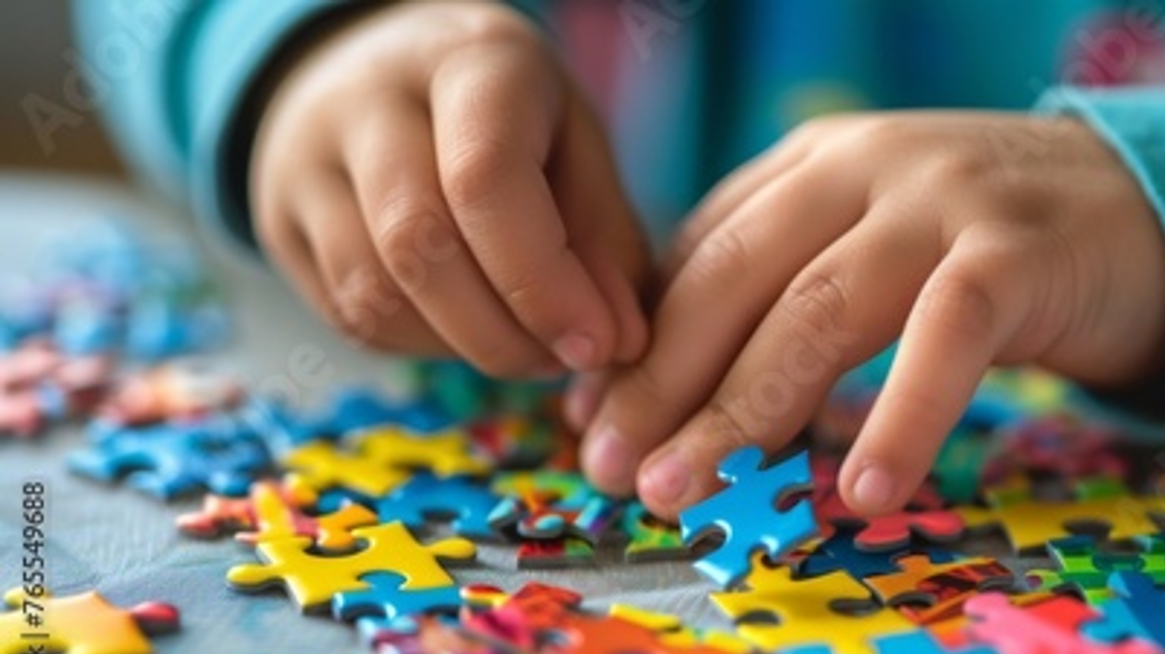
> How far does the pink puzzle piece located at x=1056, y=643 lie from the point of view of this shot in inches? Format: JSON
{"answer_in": 12.7}
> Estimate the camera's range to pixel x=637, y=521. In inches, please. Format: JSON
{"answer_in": 14.9}
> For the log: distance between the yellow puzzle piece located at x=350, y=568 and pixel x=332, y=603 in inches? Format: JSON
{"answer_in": 0.4}
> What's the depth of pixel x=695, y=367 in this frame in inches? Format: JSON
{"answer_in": 15.3}
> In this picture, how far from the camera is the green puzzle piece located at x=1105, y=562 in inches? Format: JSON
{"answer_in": 14.0}
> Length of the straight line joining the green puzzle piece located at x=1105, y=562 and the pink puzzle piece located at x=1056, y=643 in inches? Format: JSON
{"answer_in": 1.4}
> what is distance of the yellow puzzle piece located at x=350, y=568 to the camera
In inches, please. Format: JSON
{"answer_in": 13.9}
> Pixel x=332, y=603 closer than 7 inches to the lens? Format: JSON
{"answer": false}
